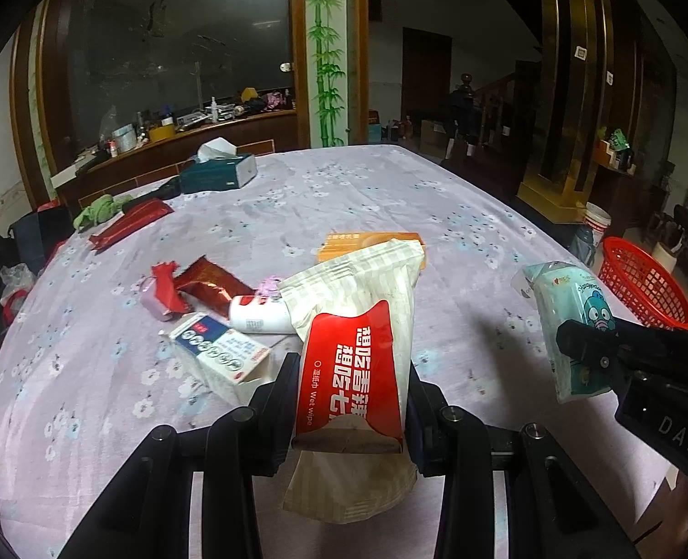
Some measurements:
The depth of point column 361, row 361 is 9.9 centimetres.
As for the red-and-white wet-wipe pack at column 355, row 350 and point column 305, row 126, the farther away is point column 305, row 126.
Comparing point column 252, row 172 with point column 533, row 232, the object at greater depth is point column 252, row 172.
